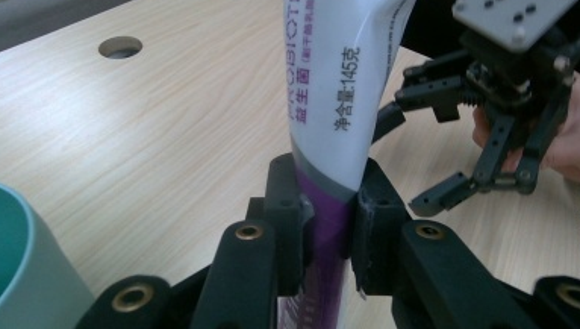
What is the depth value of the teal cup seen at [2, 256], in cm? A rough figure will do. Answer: about 19 cm
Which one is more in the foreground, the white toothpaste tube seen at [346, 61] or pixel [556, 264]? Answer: the white toothpaste tube seen at [346, 61]
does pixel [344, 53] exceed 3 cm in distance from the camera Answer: yep
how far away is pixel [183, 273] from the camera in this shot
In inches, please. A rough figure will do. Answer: about 9 in
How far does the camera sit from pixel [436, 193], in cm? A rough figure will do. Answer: about 21 cm
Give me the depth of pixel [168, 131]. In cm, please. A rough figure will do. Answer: about 32 cm
